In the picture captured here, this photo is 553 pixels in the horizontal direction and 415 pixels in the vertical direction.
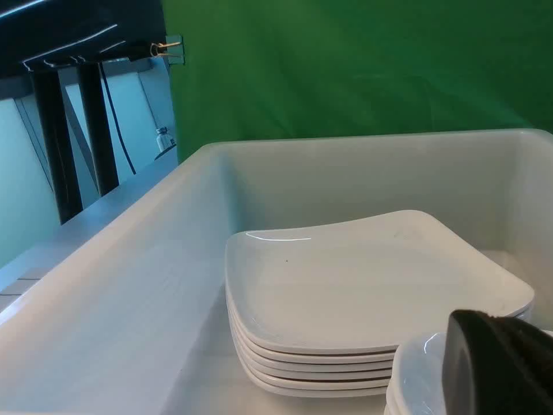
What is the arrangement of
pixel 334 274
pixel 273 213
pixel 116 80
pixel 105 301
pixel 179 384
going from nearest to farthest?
pixel 105 301, pixel 179 384, pixel 334 274, pixel 273 213, pixel 116 80

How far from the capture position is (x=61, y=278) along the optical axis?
312 millimetres

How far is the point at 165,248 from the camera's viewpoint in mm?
442

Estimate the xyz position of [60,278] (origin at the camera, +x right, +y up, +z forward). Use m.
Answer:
(-0.127, -0.042, 0.312)

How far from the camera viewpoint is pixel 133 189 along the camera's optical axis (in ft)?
3.05

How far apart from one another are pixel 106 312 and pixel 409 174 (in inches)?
15.55

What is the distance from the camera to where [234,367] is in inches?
17.36

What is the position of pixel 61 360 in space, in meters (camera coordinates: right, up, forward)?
(-0.116, -0.083, 0.286)

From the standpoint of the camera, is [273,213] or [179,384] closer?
[179,384]

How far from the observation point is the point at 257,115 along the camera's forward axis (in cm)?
63.9

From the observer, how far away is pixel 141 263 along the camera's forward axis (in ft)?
1.30

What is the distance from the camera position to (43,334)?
27.5cm

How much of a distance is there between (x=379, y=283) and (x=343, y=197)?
0.18 metres

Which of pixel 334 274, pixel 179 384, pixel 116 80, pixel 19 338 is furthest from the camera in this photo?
pixel 116 80

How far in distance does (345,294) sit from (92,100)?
2.315ft

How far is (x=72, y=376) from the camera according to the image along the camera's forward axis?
295mm

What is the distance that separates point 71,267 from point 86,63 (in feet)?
1.88

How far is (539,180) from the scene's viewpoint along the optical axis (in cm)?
53.4

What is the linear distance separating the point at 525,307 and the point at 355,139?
0.30 m

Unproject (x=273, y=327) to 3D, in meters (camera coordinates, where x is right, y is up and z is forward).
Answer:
(-0.002, -0.094, 0.406)

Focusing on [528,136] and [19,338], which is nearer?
[19,338]

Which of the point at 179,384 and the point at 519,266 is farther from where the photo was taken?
the point at 519,266

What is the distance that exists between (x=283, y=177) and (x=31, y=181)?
1.41 meters
